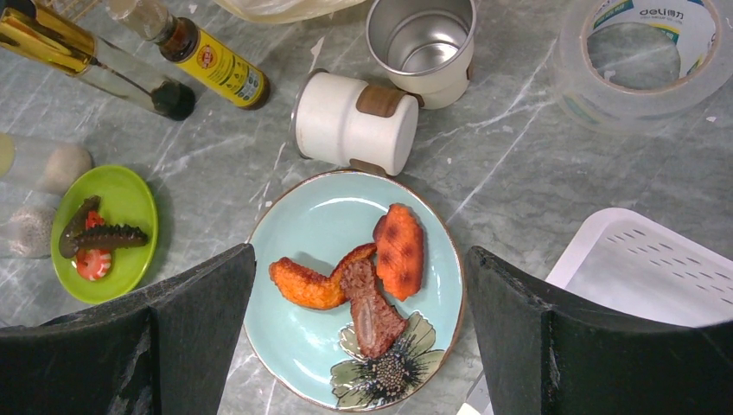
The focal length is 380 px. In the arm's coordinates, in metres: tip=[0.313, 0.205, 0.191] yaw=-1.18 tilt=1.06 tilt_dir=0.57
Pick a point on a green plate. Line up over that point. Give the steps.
Green plate: pixel (111, 181)
Where the gripper would land: (429, 261)
Error right in the picture ≈ -0.359 m
Error up in the picture ≈ 0.089 m
Picture right, in the arm's axes = (cos(yaw), sin(yaw)) = (cos(-1.18), sin(-1.18)) = (0.381, -0.925)
Picture up, in the arm's axes = (-sin(yaw), cos(yaw)) = (0.925, 0.381)
Move = error right × picture right + error up × picture up = -0.359 × (0.381, -0.925) + 0.089 × (0.925, 0.381) = (-0.054, 0.366) m
New position = tip + move = (0.313, 0.205) + (-0.054, 0.366) = (0.259, 0.571) m
Length of the move = √((-0.054)² + 0.366²) = 0.370 m
Lined up before the move (within 0.02 m)? 0.370 ≥ 0.02, so no
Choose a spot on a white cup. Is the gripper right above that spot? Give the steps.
White cup: pixel (354, 117)
Where the gripper would land: (429, 261)
Error right in the picture ≈ -0.043 m
Error up in the picture ≈ 0.105 m
Picture right, in the arm's axes = (cos(yaw), sin(yaw)) = (cos(-1.18), sin(-1.18)) = (0.381, -0.925)
Picture up, in the arm's axes = (-sin(yaw), cos(yaw)) = (0.925, 0.381)
Move = error right × picture right + error up × picture up = -0.043 × (0.381, -0.925) + 0.105 × (0.925, 0.381) = (0.081, 0.080) m
New position = tip + move = (0.313, 0.205) + (0.081, 0.080) = (0.394, 0.285) m
Length of the move = √(0.081² + 0.080²) = 0.114 m
Lined up (within 0.02 m)? 0.114 ≥ 0.02, so no
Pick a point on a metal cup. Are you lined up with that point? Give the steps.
Metal cup: pixel (421, 30)
Where the gripper would land: (429, 261)
Error right in the picture ≈ 0.002 m
Error up in the picture ≈ 0.189 m
Picture right, in the arm's axes = (cos(yaw), sin(yaw)) = (cos(-1.18), sin(-1.18)) = (0.381, -0.925)
Picture up, in the arm's axes = (-sin(yaw), cos(yaw)) = (0.925, 0.381)
Move = error right × picture right + error up × picture up = 0.002 × (0.381, -0.925) + 0.189 × (0.925, 0.381) = (0.176, 0.070) m
New position = tip + move = (0.313, 0.205) + (0.176, 0.070) = (0.489, 0.275) m
Length of the move = √(0.176² + 0.070²) = 0.189 m
Lined up (within 0.02 m)? 0.189 ≥ 0.02, so no
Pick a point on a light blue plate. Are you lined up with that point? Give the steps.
Light blue plate: pixel (316, 224)
Where the gripper would land: (429, 261)
Error right in the picture ≈ -0.102 m
Error up in the picture ≈ 0.033 m
Picture right, in the arm's axes = (cos(yaw), sin(yaw)) = (cos(-1.18), sin(-1.18)) = (0.381, -0.925)
Picture up, in the arm's axes = (-sin(yaw), cos(yaw)) = (0.925, 0.381)
Move = error right × picture right + error up × picture up = -0.102 × (0.381, -0.925) + 0.033 × (0.925, 0.381) = (-0.008, 0.107) m
New position = tip + move = (0.313, 0.205) + (-0.008, 0.107) = (0.305, 0.312) m
Length of the move = √((-0.008)² + 0.107²) = 0.107 m
Lined up (within 0.02 m)? 0.107 ≥ 0.02, so no
